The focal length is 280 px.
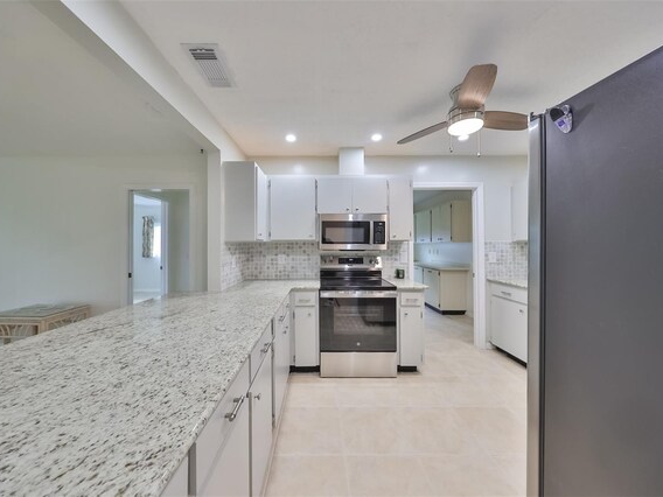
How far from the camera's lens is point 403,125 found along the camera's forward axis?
8.51 ft

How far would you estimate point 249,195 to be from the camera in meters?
2.74

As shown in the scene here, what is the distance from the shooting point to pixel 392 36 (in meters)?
1.51

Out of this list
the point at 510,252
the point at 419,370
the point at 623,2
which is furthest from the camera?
the point at 510,252

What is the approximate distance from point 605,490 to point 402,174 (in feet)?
10.2

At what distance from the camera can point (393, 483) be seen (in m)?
1.52

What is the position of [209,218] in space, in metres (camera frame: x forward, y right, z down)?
(2.65, -1.13, -0.28)

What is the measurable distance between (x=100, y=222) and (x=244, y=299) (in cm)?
229

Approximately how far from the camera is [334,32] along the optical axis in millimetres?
1481

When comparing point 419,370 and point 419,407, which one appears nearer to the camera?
point 419,407

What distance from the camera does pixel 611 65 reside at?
5.70ft

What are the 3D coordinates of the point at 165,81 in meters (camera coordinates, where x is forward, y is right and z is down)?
(1.73, -1.00, -1.01)

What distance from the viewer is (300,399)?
2345 millimetres

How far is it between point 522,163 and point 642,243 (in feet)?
11.1

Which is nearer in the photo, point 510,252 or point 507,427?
point 507,427

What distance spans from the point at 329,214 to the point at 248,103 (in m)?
1.33

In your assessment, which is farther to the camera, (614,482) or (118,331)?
(118,331)

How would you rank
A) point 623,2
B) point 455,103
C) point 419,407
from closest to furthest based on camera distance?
point 623,2
point 455,103
point 419,407

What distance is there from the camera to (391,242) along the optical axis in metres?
3.37

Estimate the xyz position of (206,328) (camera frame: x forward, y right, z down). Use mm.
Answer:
(1415, -620, 397)

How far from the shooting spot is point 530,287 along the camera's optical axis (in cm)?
101

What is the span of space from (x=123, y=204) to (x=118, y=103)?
1432 millimetres

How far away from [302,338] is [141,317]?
1.50m
